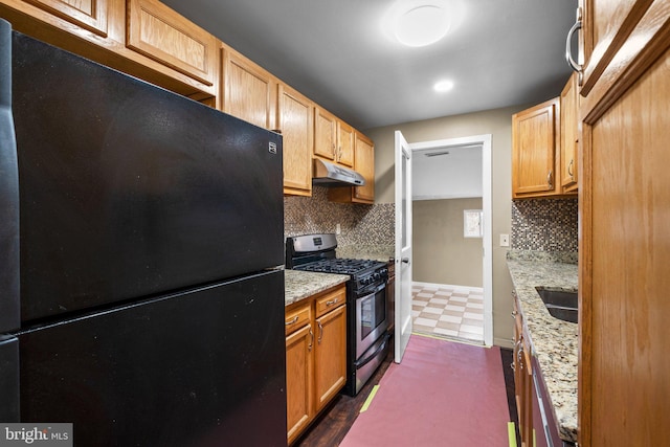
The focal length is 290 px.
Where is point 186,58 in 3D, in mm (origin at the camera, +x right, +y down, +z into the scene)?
(-687, -767, 1354)

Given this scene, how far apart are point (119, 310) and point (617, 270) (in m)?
0.91

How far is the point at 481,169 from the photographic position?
460 centimetres

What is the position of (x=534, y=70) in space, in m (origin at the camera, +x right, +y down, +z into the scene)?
(1.46, -1.12, 2.13)

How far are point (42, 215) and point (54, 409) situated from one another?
0.35 meters

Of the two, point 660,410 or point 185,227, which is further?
point 185,227

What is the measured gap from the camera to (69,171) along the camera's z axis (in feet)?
1.79

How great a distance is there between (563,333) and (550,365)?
30cm

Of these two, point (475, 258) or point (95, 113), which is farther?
point (475, 258)

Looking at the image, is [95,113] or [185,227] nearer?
[95,113]

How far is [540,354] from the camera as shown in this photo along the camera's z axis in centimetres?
89

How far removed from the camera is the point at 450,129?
3.07 metres

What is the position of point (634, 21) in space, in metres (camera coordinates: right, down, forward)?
(0.38, -0.25, 0.37)

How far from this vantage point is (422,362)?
261cm

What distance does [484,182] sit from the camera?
9.63ft

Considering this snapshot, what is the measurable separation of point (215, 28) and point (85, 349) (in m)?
1.76

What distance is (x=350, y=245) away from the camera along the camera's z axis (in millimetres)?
3514

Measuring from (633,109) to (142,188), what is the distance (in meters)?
0.88

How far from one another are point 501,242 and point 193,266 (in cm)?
290

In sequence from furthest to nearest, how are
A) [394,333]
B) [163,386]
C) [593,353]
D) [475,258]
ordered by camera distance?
[475,258], [394,333], [163,386], [593,353]

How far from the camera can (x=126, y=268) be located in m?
0.62

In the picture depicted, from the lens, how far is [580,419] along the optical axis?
1.81 feet

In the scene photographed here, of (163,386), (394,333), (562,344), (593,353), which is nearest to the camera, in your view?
(593,353)
